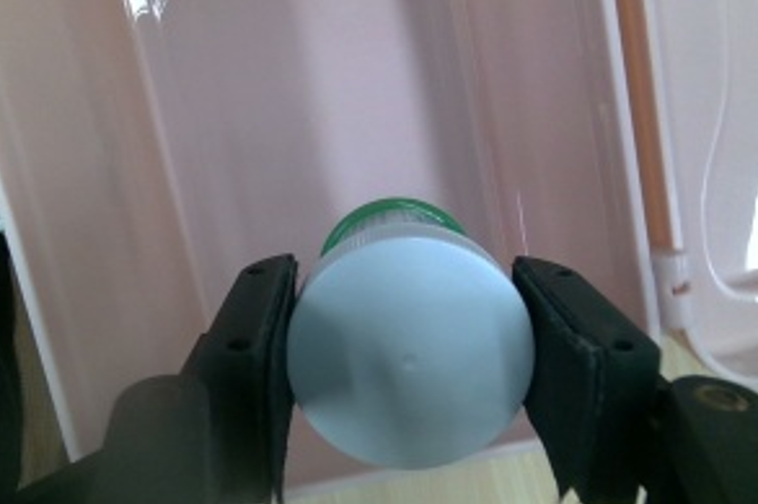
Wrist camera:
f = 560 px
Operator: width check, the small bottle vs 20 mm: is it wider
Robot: Yes
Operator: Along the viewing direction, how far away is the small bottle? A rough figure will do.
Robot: 88 mm
